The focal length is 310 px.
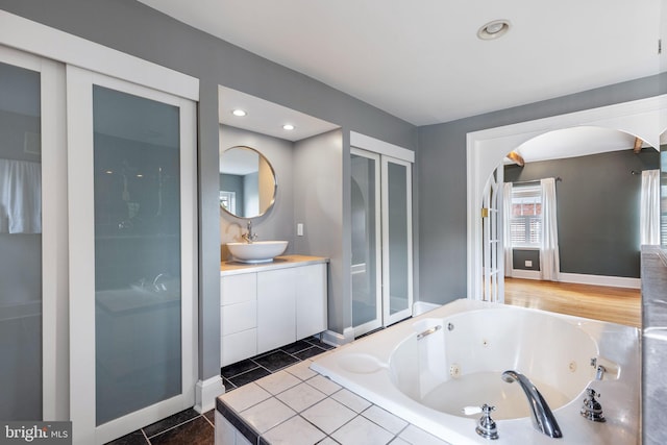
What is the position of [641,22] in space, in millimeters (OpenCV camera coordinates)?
(1905, -1238, 1893)

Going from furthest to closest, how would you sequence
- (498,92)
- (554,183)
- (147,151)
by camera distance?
(554,183)
(498,92)
(147,151)

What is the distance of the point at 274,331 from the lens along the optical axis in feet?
8.72

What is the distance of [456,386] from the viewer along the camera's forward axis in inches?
80.7

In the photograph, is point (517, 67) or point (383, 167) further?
point (383, 167)

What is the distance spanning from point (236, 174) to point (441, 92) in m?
2.14

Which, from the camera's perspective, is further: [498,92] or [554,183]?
[554,183]

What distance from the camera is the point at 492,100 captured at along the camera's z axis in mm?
3123

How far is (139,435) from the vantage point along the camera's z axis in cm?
172

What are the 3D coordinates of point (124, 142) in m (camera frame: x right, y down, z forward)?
(-1.17, -0.45, 1.72)

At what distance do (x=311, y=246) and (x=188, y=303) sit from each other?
1.51m

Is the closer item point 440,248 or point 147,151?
point 147,151

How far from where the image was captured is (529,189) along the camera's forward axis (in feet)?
21.1

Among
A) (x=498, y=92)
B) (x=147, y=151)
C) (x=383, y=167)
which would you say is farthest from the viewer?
(x=383, y=167)

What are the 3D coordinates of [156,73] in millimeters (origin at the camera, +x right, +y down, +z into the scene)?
(-1028, -867, 1780)

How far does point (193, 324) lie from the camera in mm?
1966

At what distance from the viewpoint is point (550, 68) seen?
8.11 feet

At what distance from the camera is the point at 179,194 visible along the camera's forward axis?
1916 mm

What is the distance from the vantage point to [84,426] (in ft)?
5.14

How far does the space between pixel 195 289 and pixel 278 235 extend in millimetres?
1411

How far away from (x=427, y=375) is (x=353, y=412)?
108 cm

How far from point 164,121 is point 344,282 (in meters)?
2.00

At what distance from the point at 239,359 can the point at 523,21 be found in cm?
306
